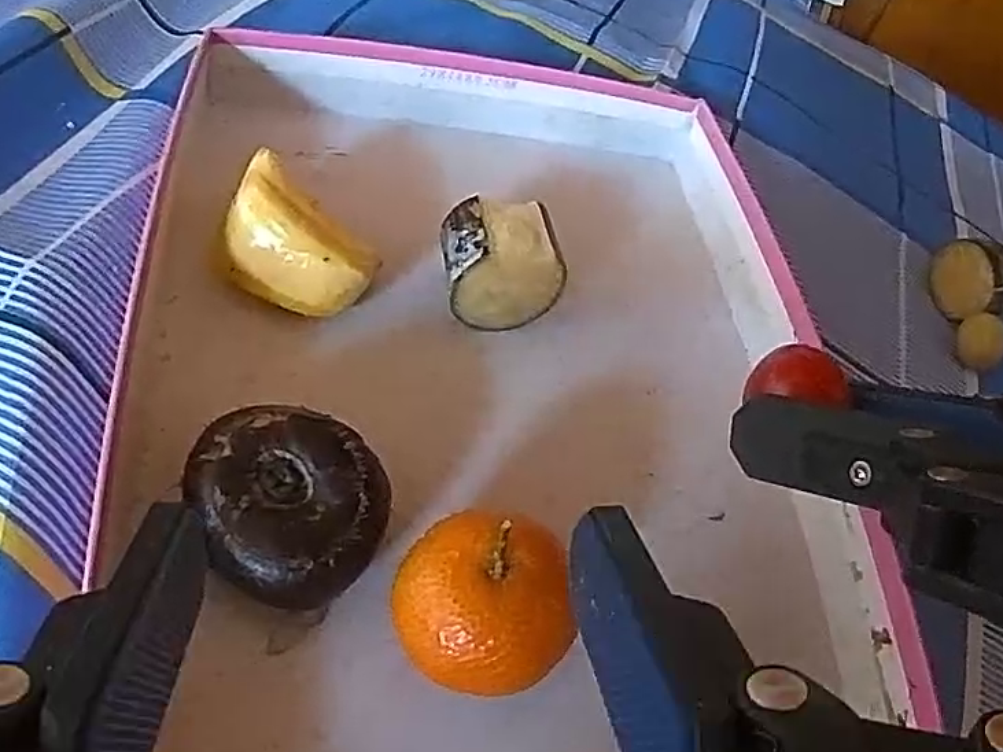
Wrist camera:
[request] After turning the image 90 degrees clockwise, is the dark brown fruit near (x=288, y=504) below or above the red fruit near (x=799, y=373)?
[reply] above
[request] To get the red fruit near (x=799, y=373) sliding away from the orange near (x=483, y=616), which side of it do I hit, left or right, camera view?
[reply] left
[request] Swinging the camera right or left: which one points it more at the pink-rimmed tray near (x=769, y=257)?
[reply] right
[request] If you flipped this picture across its horizontal axis, on which side of the dark brown fruit near (x=288, y=504) would the orange near (x=483, y=616) be: right or left?
[reply] right
[request] Measuring x from the photo's centre, increasing to the left, is the pink-rimmed tray near (x=769, y=257)'s horizontal error negative or positive?
[reply] negative
